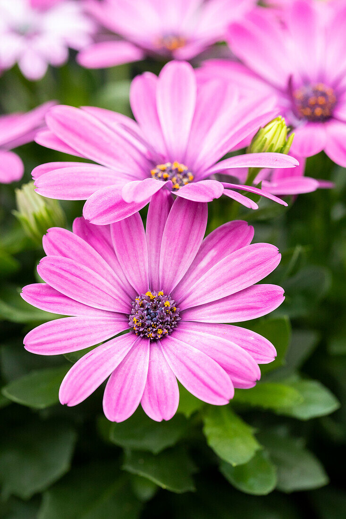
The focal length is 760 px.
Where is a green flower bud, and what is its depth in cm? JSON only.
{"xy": [37, 212], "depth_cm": 21.5}
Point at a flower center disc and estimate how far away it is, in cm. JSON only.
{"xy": [154, 315], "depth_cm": 19.0}
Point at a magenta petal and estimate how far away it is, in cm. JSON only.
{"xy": [72, 334], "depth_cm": 17.7}
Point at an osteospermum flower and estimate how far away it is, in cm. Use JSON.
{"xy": [155, 146], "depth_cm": 21.4}
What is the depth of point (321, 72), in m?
0.257
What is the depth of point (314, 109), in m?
0.241
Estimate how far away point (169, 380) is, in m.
0.175
